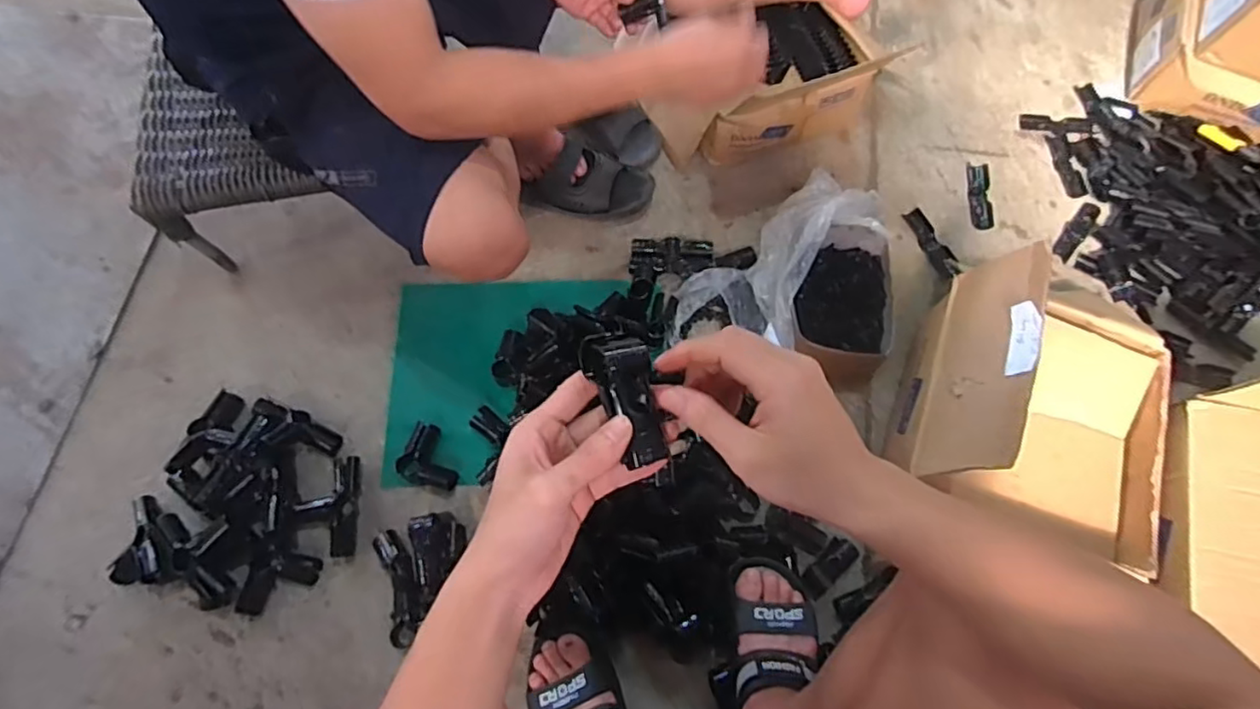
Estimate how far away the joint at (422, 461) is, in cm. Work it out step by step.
Endpoints: (421, 421), (421, 486)
Physical size: about 9.1 cm
Size in pixels = 486 - 421 = 65 px
Focal length: about 640 px
Distance from the camera = focal length * physical size / size in pixels = 640 * 9.1 / 65 = 89.6 cm
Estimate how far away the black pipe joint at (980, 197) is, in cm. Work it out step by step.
Endpoints: (976, 165), (982, 230)
Physical size: about 11.1 cm
Size in pixels = sqrt((982 - 976)^2 + (230 - 165)^2) = 65 px
Distance from the camera = focal length * physical size / size in pixels = 640 * 11.1 / 65 = 109.3 cm
